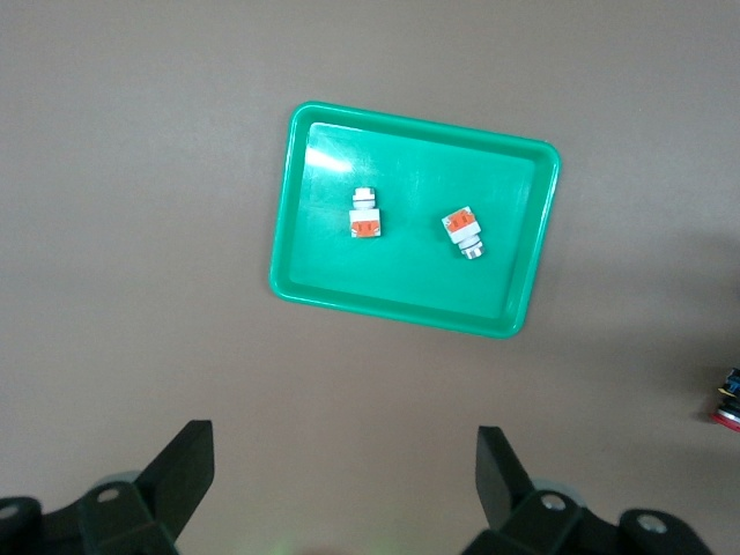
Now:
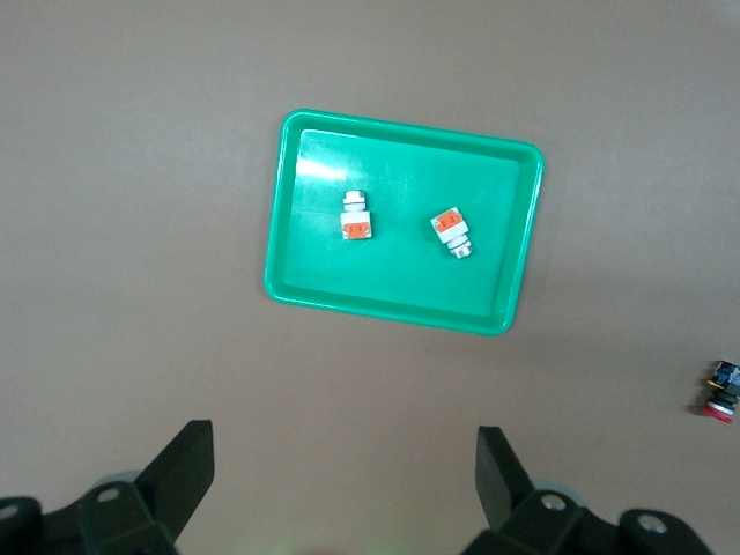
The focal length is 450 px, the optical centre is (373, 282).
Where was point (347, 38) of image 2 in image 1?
[360, 28]
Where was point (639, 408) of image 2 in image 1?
[648, 414]
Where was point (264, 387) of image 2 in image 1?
[267, 386]
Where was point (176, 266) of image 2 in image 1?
[179, 261]
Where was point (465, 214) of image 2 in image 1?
[477, 214]
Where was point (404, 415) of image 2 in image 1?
[409, 417]
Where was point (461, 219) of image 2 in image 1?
[474, 219]
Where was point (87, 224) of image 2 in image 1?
[87, 216]
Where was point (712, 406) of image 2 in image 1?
[722, 414]
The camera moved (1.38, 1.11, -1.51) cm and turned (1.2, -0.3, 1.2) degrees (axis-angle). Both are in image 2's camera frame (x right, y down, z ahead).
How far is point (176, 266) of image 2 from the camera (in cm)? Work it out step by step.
In image 1: (179, 261)
Lens distortion: small
Without the rotation = (179, 261) rotated by (-1.2, 0.3, -1.2) degrees = (182, 275)
Parallax in y = 275 − 266 = 9 px, too small to triangulate
Estimated depth ≈ 62.2 cm
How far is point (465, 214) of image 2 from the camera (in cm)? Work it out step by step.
In image 1: (477, 214)
Lens distortion: small
Without the rotation = (477, 214) rotated by (-1.2, 0.3, -1.2) degrees = (478, 221)
Parallax in x = 478 − 465 = 13 px
Pixels from centre = 478 − 373 = 105 px
Depth = (focal length × move right − pixels from centre × move ahead) / parallax = (450 × 1.38 − 105 × (-1.51)) / 13 = (621 − (-158.55)) / 13 = 779.55 / 13 = 60.0 cm
